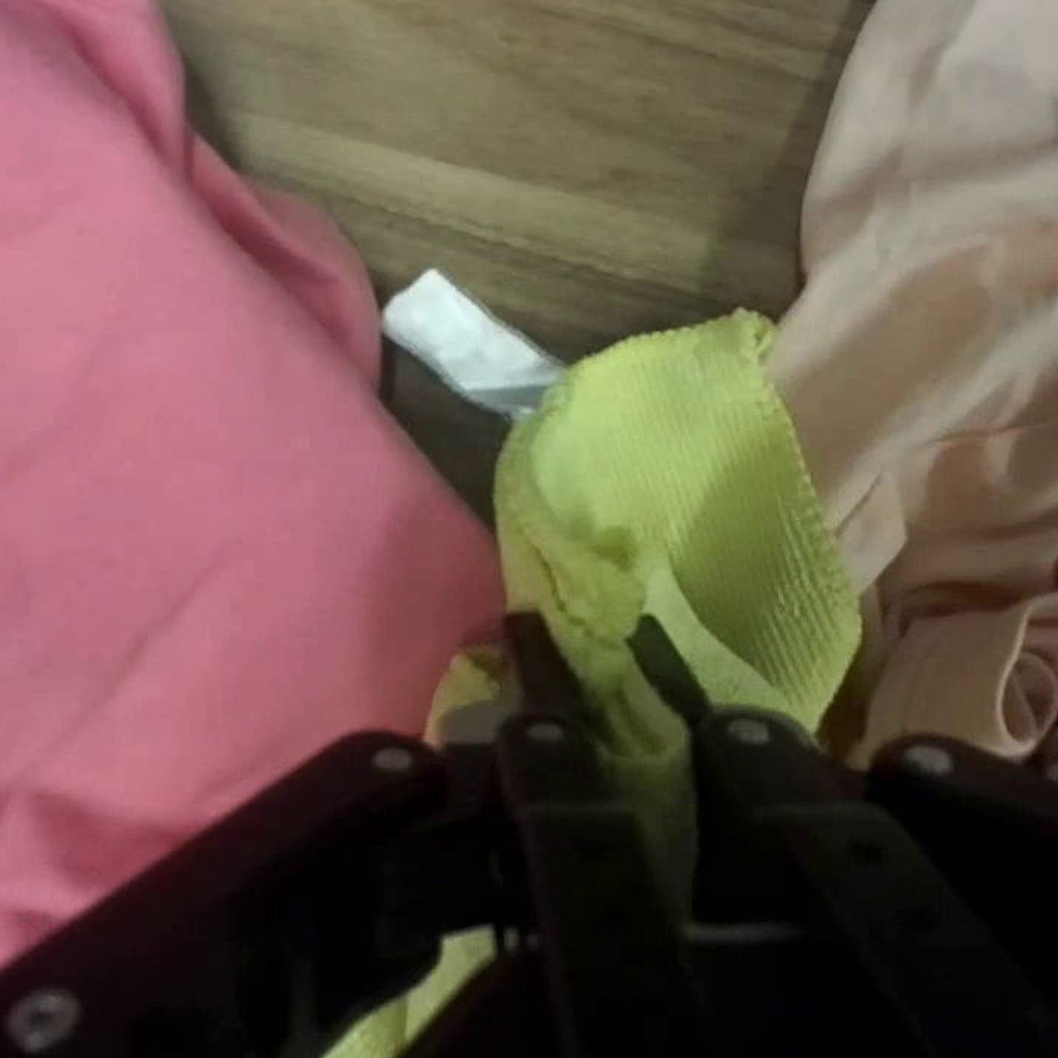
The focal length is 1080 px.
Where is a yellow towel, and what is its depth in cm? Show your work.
Location: (656, 504)
Edges: (561, 647), (838, 562)
Size in pixels = √((838 - 561)² + (647 - 562)²) = 290 px
Real size ≈ 4.4 cm
Depth = focal length · real size / size in pixels = 1080 · 4.4 / 290 = 16.4 cm
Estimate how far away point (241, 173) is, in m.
0.209
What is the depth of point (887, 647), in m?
0.214
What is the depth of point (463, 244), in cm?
21.3
